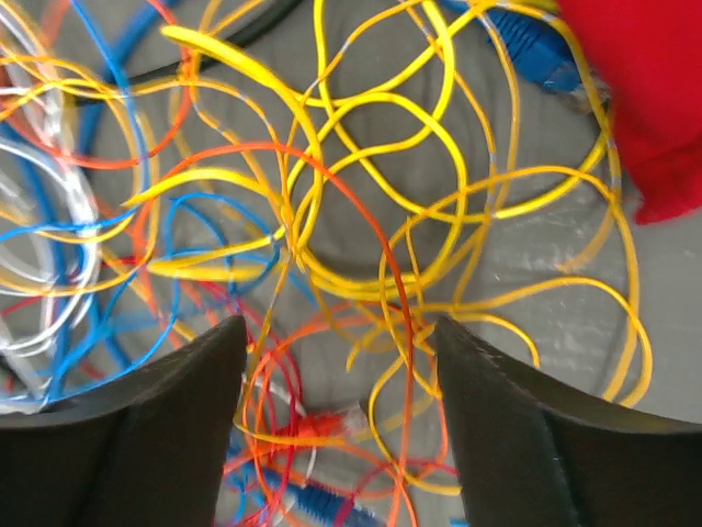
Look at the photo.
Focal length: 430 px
[request] I need to know: is the point at (616, 178) over 9 inches from the camera?
[reply] Nope.
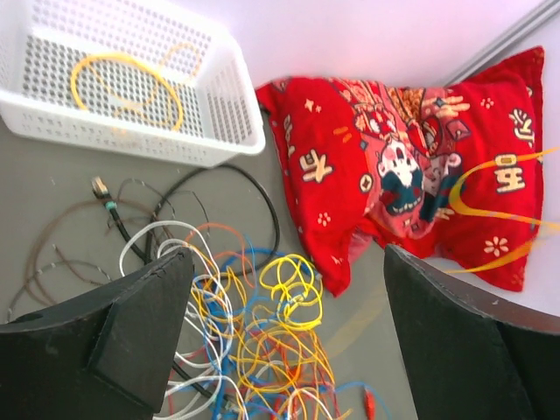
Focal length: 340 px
[request] I need to know: is the point at (176, 407) over 30 inches from the camera?
[reply] Nope.
